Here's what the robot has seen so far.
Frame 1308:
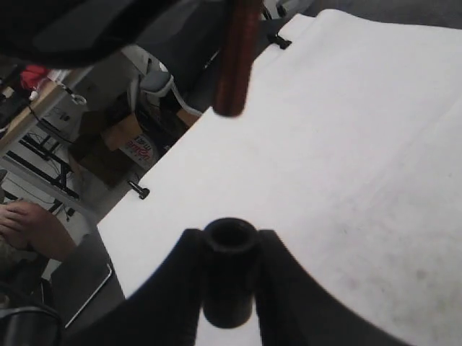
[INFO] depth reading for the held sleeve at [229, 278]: 10.7 cm
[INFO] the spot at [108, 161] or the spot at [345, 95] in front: The spot at [345, 95]
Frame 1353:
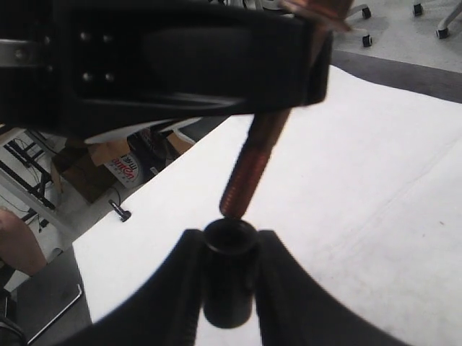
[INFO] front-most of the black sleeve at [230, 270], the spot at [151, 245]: The black sleeve at [230, 270]
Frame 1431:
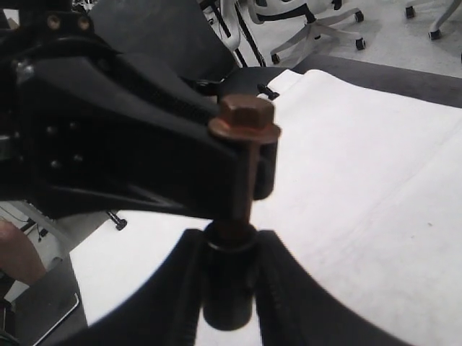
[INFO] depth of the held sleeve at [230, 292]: 10.9 cm
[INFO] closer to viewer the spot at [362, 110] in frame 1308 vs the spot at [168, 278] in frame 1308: The spot at [168, 278] in frame 1308
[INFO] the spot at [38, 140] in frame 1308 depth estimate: 260.2 cm
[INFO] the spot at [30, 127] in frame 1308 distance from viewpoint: 143.2 cm
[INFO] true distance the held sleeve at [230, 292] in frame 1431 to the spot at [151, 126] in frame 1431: 5.5 cm
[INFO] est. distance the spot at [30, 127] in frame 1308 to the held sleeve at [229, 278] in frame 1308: 155.9 cm
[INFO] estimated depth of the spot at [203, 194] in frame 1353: 61.5 cm
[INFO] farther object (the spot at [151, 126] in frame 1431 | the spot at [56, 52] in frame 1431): The spot at [56, 52] in frame 1431
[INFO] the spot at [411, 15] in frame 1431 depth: 203.9 cm
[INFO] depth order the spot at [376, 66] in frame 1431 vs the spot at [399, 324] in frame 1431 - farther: The spot at [376, 66] in frame 1431
